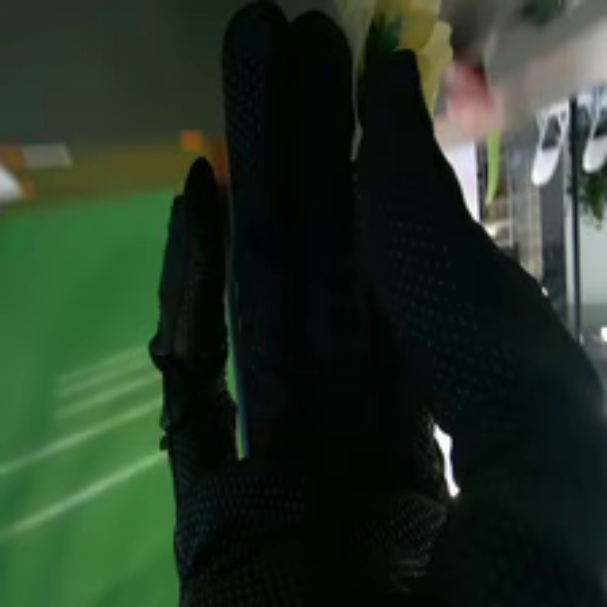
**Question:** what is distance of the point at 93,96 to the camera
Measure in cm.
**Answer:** 17.9 centimetres

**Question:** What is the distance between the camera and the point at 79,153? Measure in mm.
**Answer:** 226 millimetres

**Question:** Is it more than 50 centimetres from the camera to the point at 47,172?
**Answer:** no

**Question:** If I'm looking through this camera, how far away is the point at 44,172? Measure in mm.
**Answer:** 233 millimetres

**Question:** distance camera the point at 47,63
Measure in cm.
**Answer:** 15.5 centimetres

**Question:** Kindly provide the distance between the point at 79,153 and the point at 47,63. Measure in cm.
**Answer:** 8.0 centimetres

